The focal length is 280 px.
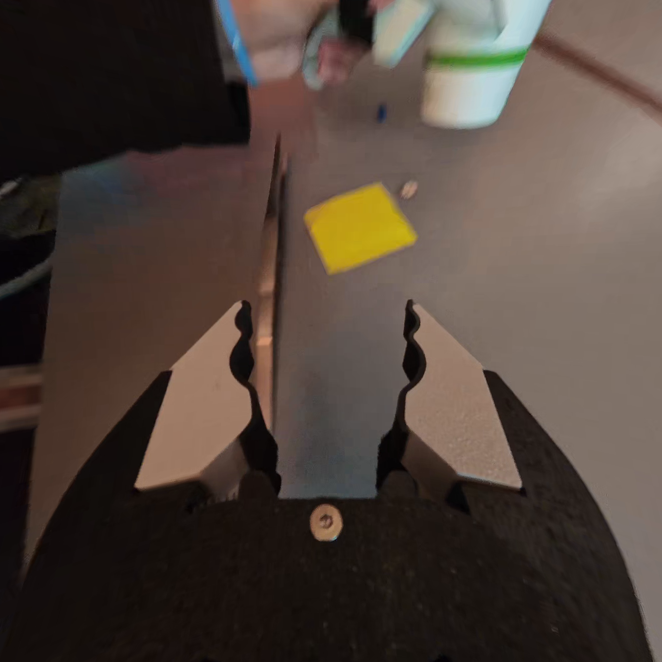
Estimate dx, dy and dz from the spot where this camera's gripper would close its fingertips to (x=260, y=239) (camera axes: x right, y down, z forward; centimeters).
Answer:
(-6.5, -7.1, 10.8)

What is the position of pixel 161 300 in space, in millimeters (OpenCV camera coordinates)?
(-152, -28, 249)

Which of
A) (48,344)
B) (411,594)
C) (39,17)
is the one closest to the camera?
(411,594)

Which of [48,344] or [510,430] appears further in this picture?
[48,344]

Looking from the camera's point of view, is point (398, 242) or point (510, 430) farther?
point (398, 242)

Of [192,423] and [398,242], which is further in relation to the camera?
[398,242]

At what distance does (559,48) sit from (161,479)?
1.681ft

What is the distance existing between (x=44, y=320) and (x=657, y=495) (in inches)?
19.21

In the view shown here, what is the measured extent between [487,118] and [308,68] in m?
0.158

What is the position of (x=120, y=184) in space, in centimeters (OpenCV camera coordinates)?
(-25.2, -17.5, 33.2)

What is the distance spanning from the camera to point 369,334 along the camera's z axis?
8.03 inches

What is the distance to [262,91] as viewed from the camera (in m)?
0.366

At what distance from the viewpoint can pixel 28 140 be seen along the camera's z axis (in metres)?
0.203

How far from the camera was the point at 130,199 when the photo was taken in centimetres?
31.7

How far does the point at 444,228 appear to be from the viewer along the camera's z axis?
233 mm

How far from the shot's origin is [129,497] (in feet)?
0.187

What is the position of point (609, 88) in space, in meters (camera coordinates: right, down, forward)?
(0.269, -0.235, 0.269)

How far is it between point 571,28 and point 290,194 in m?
0.379

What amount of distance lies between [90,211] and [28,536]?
31.4 cm

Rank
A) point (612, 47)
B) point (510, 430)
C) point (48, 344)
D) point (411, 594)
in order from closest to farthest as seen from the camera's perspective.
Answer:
point (411, 594) < point (510, 430) < point (48, 344) < point (612, 47)

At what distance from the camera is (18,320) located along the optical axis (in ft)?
0.890

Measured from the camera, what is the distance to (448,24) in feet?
0.583

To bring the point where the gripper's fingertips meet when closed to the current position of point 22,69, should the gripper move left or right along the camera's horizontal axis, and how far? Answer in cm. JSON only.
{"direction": "left", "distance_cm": 20.5}

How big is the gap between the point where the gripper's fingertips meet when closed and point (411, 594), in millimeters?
124

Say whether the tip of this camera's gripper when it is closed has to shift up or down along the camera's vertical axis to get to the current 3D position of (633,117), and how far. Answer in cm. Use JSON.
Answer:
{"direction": "up", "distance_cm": 17.6}

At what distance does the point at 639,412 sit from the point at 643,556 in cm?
7.1

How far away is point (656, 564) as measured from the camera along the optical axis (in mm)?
131
